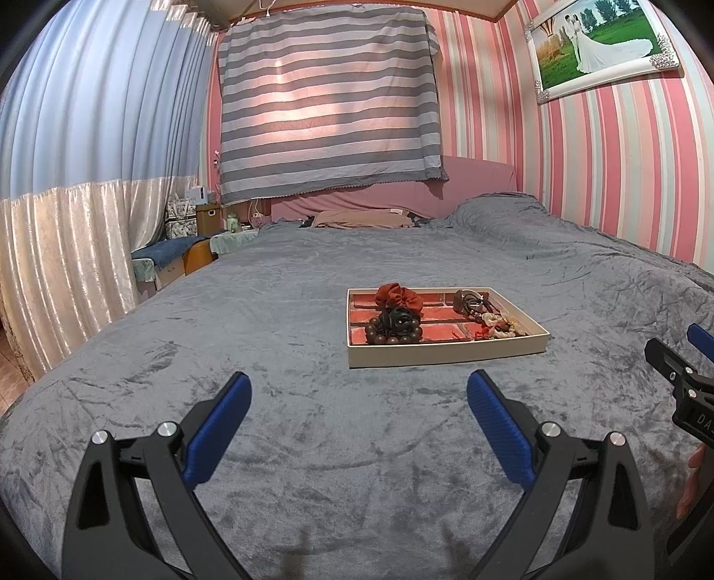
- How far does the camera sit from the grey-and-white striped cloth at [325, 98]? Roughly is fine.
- 170 cm
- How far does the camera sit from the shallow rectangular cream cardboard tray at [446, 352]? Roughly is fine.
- 37 cm
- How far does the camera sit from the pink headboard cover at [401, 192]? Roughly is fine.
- 196 cm
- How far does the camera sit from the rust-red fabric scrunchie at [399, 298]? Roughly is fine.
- 53 cm
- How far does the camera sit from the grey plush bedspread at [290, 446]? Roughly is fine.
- 24 cm
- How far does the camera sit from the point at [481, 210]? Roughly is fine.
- 161 cm
